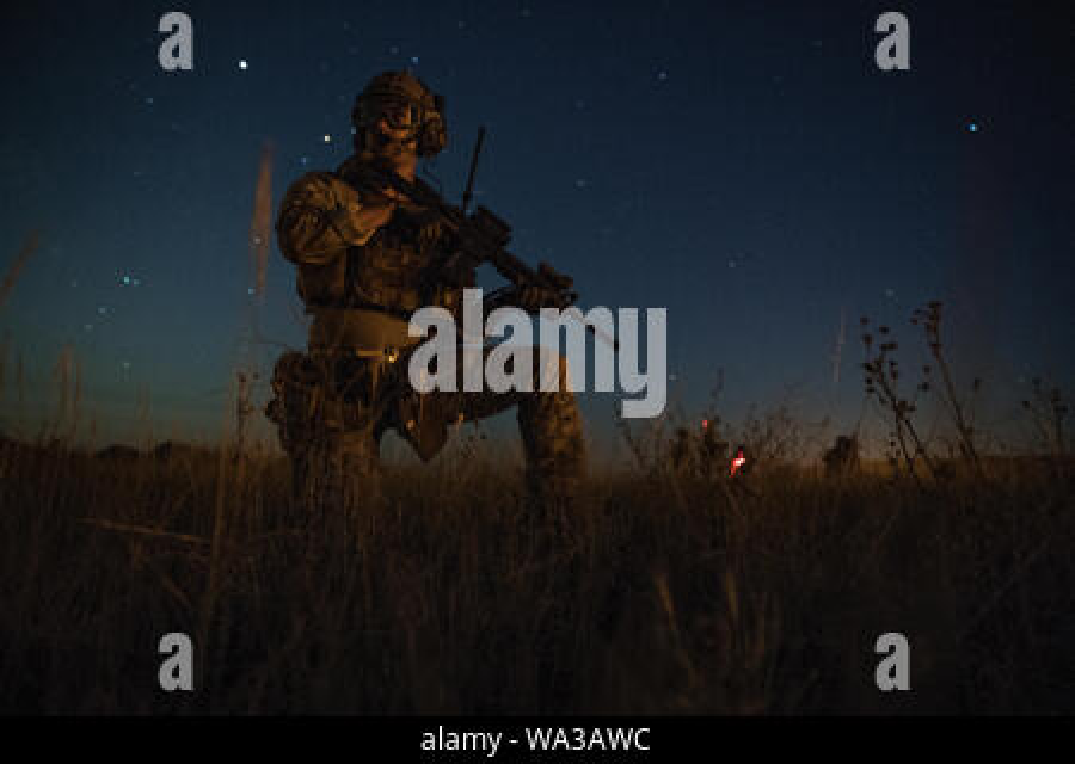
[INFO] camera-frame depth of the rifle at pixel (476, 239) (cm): 175
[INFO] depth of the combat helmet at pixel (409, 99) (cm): 169
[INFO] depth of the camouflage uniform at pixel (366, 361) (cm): 156
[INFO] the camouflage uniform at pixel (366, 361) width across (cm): 58
